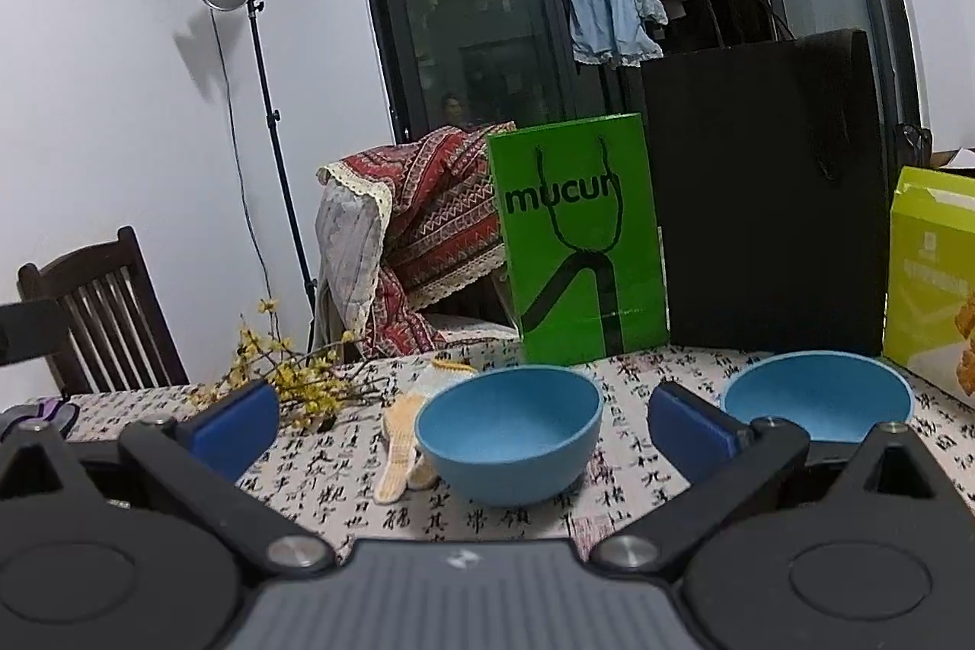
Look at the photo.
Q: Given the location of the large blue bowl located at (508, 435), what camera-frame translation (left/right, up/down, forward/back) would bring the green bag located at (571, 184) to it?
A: 7.6 centimeters left, 24.0 centimeters down, 10.7 centimeters back
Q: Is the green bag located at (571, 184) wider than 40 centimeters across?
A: no
